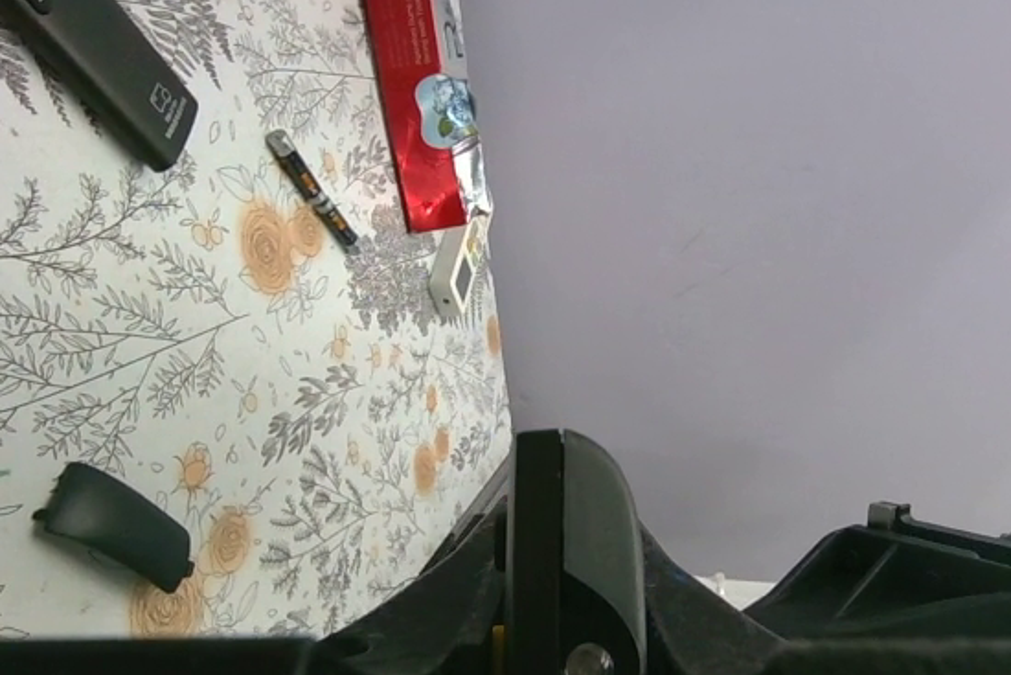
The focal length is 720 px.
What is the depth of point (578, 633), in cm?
7.9
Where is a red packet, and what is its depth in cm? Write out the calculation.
Position in the image: (407, 107)
Endpoints: (380, 107), (469, 93)
Apparent size = √((469 - 380)² + (107 - 93)²) = 90 px
Real size ≈ 6.3 cm
Distance = focal length · real size / apparent size = 720 · 6.3 / 90 = 50.4 cm
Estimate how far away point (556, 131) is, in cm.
70.7
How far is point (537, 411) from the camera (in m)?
0.804
